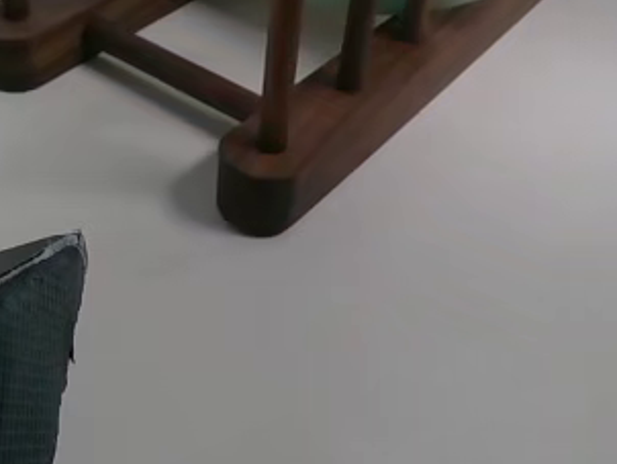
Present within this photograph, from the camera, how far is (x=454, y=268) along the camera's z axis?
8.06 inches

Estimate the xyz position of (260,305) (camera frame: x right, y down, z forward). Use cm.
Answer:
(-1.1, 1.7, 18.9)

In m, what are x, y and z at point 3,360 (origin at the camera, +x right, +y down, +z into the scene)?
(-0.029, 0.012, 0.077)

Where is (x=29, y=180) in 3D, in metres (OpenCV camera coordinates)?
(-0.073, -0.013, 0.209)

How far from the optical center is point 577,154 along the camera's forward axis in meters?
0.247

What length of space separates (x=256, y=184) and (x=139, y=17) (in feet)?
0.340

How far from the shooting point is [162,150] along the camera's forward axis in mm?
227

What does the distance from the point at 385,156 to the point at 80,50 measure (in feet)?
0.332

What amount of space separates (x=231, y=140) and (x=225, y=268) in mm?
33

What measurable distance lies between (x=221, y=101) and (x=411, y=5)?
2.55 inches

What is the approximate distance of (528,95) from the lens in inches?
10.54

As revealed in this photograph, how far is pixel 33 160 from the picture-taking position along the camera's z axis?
0.215 meters

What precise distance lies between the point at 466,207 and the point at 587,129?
0.201 ft

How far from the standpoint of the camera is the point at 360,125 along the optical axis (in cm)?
22.1

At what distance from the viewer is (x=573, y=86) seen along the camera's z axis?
10.80 inches

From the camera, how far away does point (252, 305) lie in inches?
7.41

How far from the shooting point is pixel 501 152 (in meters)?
0.243
